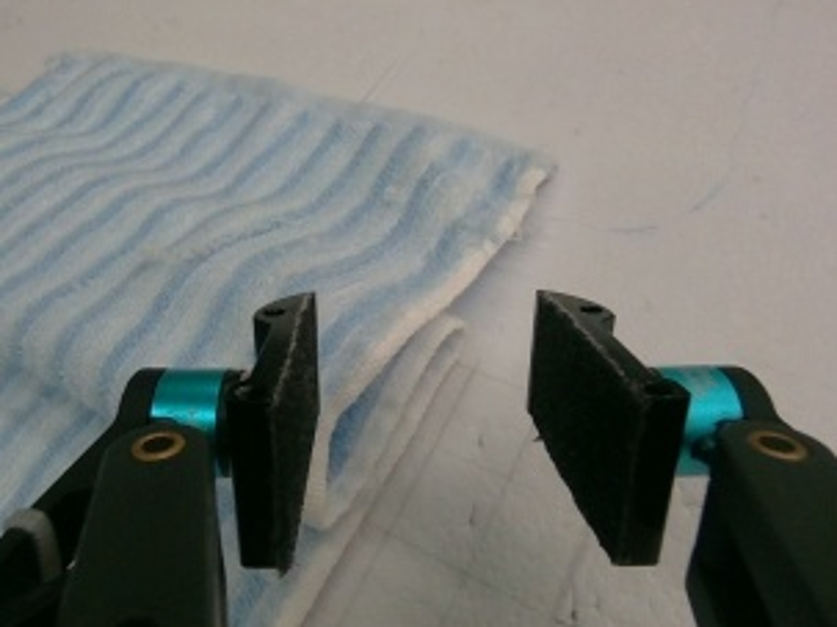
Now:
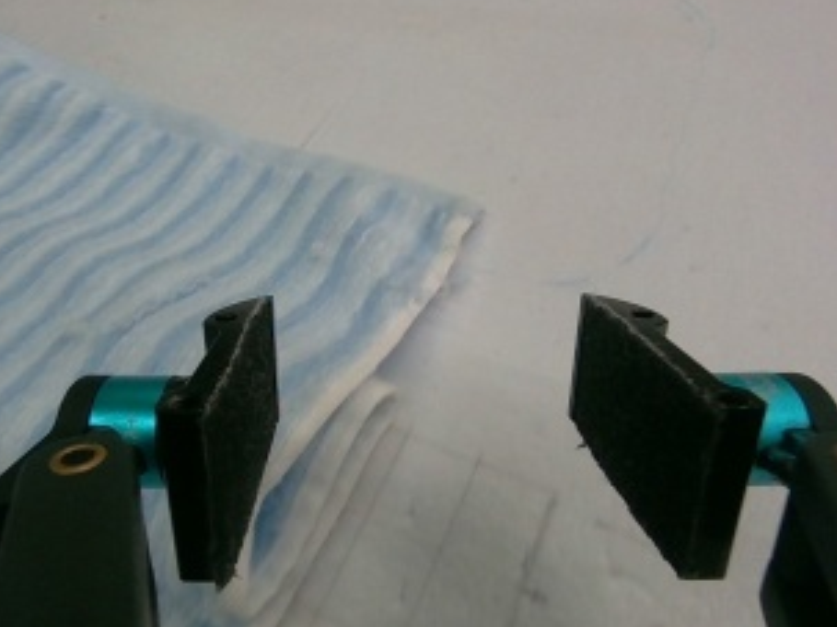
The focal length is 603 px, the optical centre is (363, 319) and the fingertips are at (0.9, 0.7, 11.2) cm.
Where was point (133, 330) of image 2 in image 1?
[212, 258]
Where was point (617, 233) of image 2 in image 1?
[686, 183]
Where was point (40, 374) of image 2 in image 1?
[120, 296]
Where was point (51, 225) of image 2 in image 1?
[132, 173]
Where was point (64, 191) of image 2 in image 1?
[147, 150]
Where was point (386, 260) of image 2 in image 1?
[460, 203]
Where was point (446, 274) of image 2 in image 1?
[520, 220]
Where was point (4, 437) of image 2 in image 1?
[87, 351]
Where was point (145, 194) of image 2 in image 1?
[219, 149]
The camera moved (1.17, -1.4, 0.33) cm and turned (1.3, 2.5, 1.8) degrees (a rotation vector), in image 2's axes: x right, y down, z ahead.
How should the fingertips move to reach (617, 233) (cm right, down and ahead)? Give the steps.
Match in image 1: (686, 183)
Lens distortion: small
With the camera's turn undone = (686, 183) rotated by (-1.3, -2.5, -1.8) degrees = (647, 191)
Disparity in y = 191 - 233 = -42 px
Pixels from centre = 191 - 319 = -128 px
Depth = (focal length * move down - pixels from centre * move ahead) / disparity = (603 * (-1.4) - (-128) * 0.33) / (-42) = (-844.2 - (-42.24)) / (-42) = -801.96 / (-42) = 19.1 cm
Right of the camera = (x - centre x) * depth / focal length = (617 - 363) * 19.1 / 603 = 8.0 cm
Down from the camera = (y - centre y) * depth / focal length = (233 - 319) * 19.1 / 603 = -2.7 cm
Offset = (right, down, depth) - fingertips = (8.0, -2.7, 19.1) - (0.9, 0.7, 11.2) = (7.1, -3.4, 7.9) cm
If I closed now, would that point be between the fingertips? no
